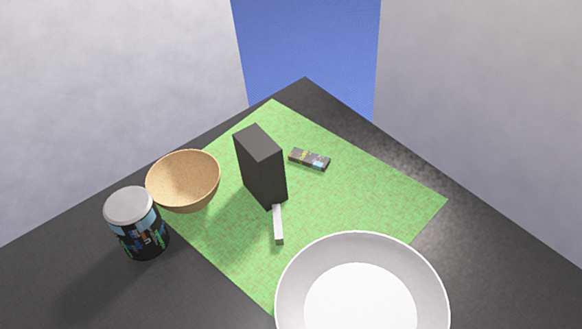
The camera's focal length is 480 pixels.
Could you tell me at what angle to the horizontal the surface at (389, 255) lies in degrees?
~35°
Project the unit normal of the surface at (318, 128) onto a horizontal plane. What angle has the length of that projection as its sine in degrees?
~3°
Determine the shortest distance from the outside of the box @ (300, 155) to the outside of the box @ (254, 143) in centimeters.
~5.2 cm
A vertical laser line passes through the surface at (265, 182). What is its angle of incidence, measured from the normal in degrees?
~90°
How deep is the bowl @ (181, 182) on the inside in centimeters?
~6.3 cm
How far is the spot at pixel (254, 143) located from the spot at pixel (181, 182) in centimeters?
~19.0 cm
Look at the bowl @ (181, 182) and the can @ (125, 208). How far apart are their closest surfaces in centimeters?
~0.6 cm
